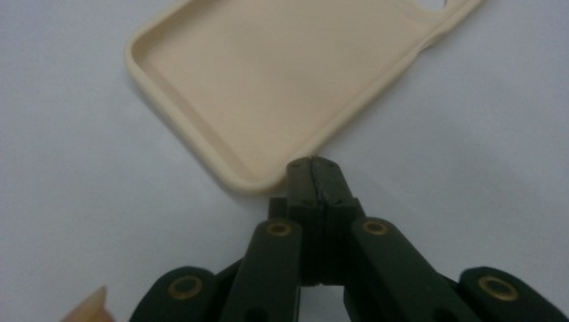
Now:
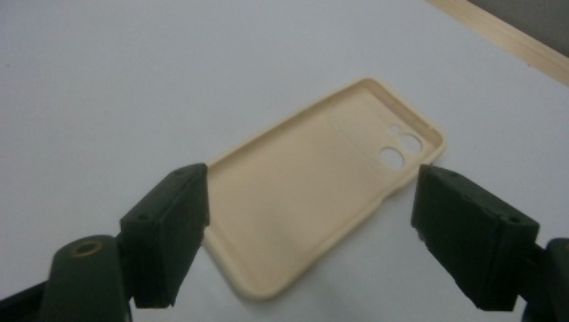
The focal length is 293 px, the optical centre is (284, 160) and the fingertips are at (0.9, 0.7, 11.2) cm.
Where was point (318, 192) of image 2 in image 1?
[326, 51]
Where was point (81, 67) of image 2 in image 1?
out of view
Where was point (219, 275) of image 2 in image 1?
[199, 168]
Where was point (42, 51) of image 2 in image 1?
out of view
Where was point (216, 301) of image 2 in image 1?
[200, 199]
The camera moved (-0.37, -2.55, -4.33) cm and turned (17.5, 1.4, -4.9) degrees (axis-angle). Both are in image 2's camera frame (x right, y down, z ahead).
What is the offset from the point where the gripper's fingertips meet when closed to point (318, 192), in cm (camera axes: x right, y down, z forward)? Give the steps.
In image 1: (326, 51)
Lens distortion: small
Without the rotation = (326, 51) rotated by (-17.5, -1.4, 4.9) degrees = (321, 149)
Shift in y = 149 - 192 = -43 px
Pixels from centre = 149 - 160 = -11 px
Depth = (focal length × move down - pixels from centre × move ahead) / shift = (293 × (-2.55) - (-11) × (-4.33)) / (-43) = (-747.15 - 47.63) / (-43) = -794.78 / (-43) = 18.5 cm
Right of the camera = (x - centre x) × depth / focal length = (318 - 284) × 18.5 / 293 = 2.1 cm
Down from the camera = (y - centre y) × depth / focal length = (192 - 160) × 18.5 / 293 = 2.0 cm
From the fingertips = (right, down, depth) - fingertips = (2.1, 2.0, 18.5) - (0.9, 0.7, 11.2) = (1.2, 1.3, 7.3) cm
If I closed now, would that point be between the fingertips? no
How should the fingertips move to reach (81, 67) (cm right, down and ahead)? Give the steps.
In image 1: out of view, so can't triangulate
Depth ≈ 21.0 cm
Right of the camera ≈ -14.7 cm
Down from the camera ≈ -6.7 cm
From the fingertips = (right, down, depth) - fingertips = (-14.7, -6.7, 21.0) - (0.9, 0.7, 11.2) = (-15.6, -7.4, 9.8) cm
If I closed now, would that point be between the fingertips? no
